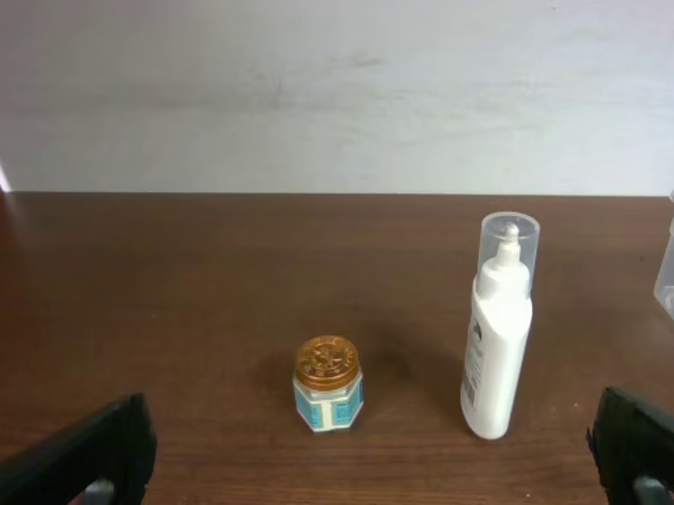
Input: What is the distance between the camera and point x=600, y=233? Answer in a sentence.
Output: Relative to the camera, point x=600, y=233 sits at a depth of 19.7 inches.
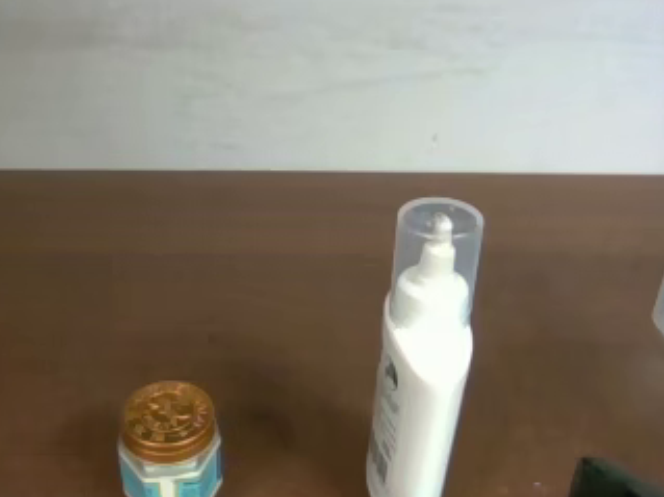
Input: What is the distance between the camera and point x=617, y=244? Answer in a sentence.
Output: Relative to the camera, point x=617, y=244 sits at a depth of 21.2 inches.
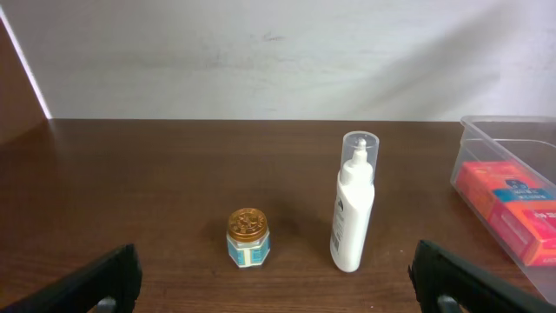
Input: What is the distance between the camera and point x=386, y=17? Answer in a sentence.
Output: Relative to the camera, point x=386, y=17 sits at a depth of 20.5 inches.
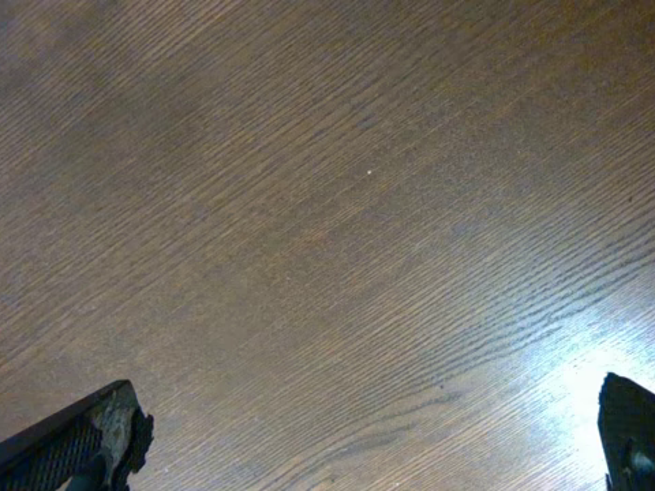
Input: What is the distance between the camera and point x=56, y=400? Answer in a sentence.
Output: Relative to the camera, point x=56, y=400 sits at a depth of 11.4 inches.
